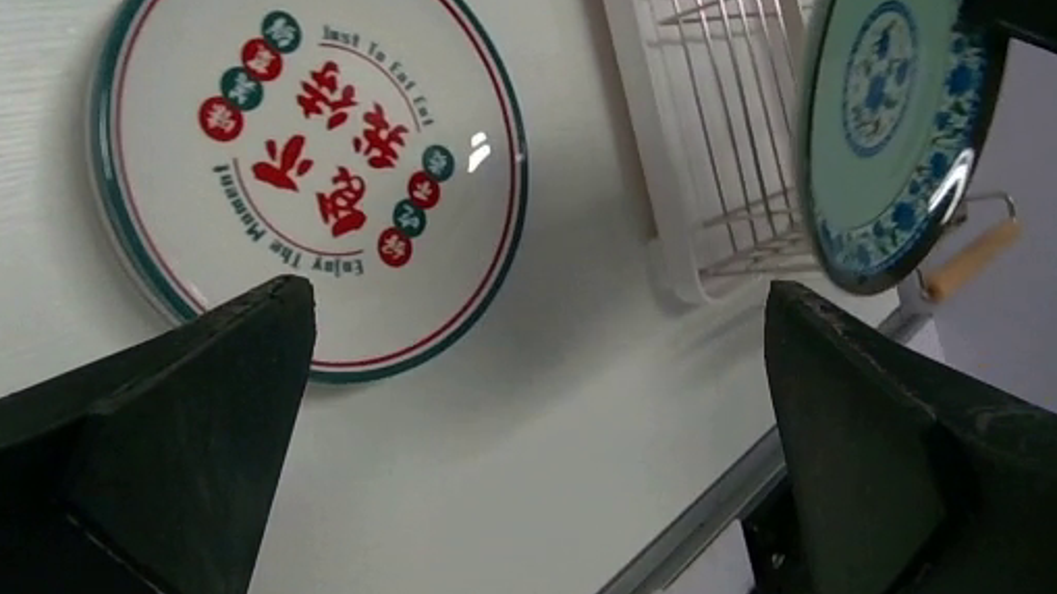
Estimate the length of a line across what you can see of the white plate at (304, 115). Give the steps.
True span ≈ 19.7 cm
Edges: (104, 54), (520, 227)
Apparent span = sqrt((520 - 104)^2 + (227 - 54)^2) = 451 px
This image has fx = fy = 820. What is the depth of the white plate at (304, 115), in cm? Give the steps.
Distance from the camera = focal length * true span / apparent span = 820 * 19.7 / 451 = 35.8 cm
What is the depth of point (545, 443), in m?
0.45
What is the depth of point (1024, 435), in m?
0.08
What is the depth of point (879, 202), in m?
0.31
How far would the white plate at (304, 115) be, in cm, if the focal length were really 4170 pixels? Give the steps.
Distance from the camera = focal length * true span / apparent span = 4170 * 19.7 / 451 = 182.1 cm
